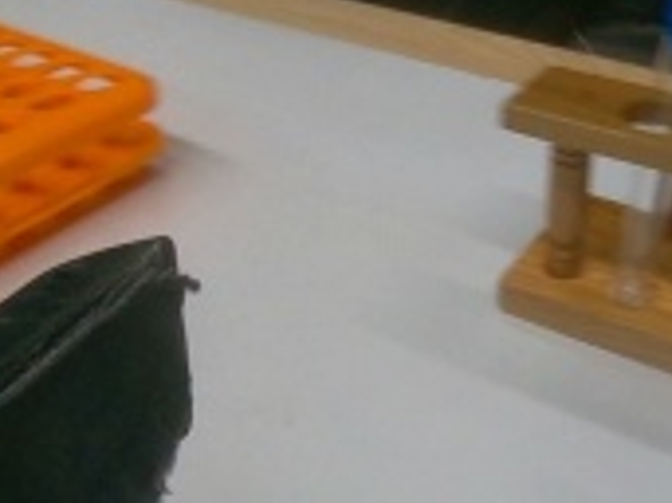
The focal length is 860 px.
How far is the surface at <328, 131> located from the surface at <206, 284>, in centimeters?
12.2 centimeters
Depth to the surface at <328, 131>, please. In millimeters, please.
432 millimeters
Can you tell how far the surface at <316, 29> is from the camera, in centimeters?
58.8 centimeters
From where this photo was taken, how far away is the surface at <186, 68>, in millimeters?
506 millimeters
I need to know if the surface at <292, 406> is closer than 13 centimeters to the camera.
no
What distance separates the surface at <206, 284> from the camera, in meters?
0.344 meters
